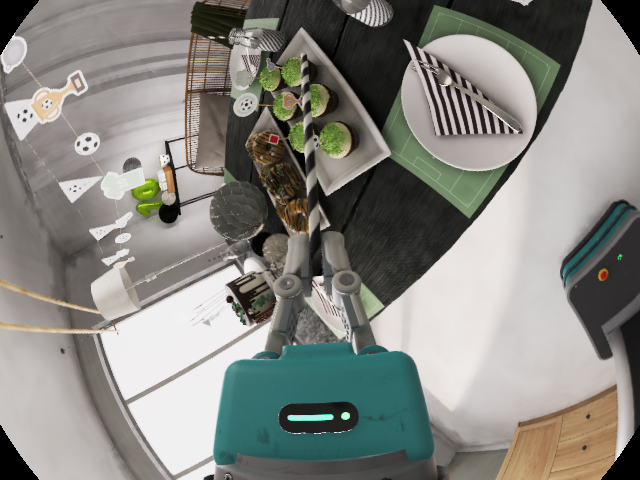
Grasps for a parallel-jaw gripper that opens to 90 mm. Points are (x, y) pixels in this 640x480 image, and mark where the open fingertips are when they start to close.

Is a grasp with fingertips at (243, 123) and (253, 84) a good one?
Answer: Yes

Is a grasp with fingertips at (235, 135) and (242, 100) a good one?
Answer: No

